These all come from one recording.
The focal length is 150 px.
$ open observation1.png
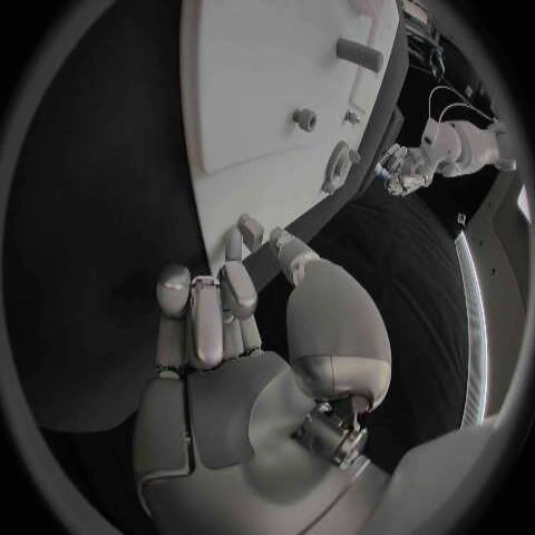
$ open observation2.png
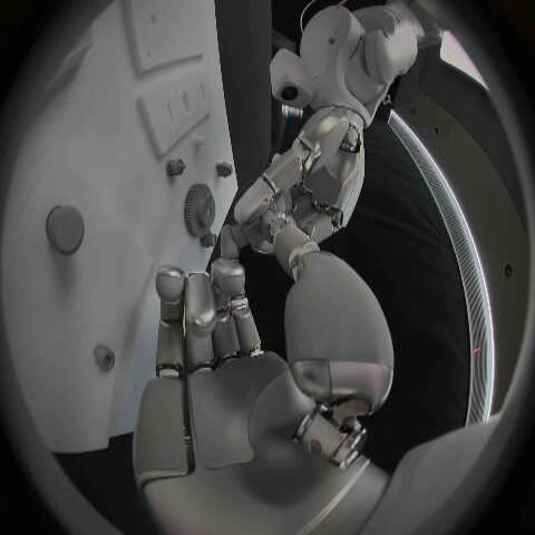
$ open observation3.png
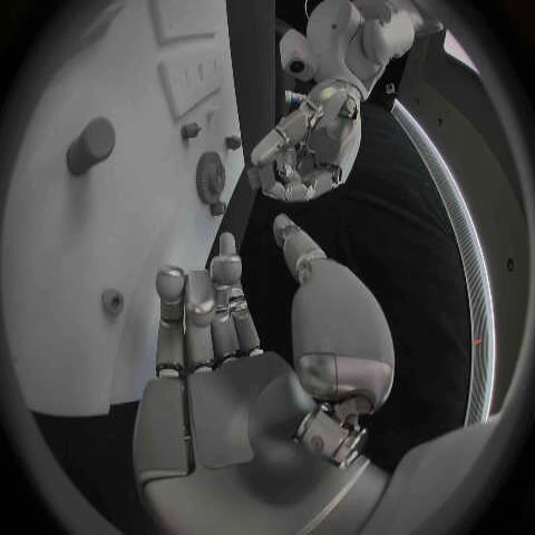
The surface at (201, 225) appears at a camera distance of 21 centimeters.
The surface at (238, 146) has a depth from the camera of 23 centimeters.
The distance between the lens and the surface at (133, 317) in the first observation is 10 centimeters.
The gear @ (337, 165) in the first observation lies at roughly 21 centimeters from the camera.
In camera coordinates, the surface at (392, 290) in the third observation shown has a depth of 58 centimeters.
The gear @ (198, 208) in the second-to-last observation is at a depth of 18 centimeters.
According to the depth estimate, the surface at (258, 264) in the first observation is 25 centimeters from the camera.
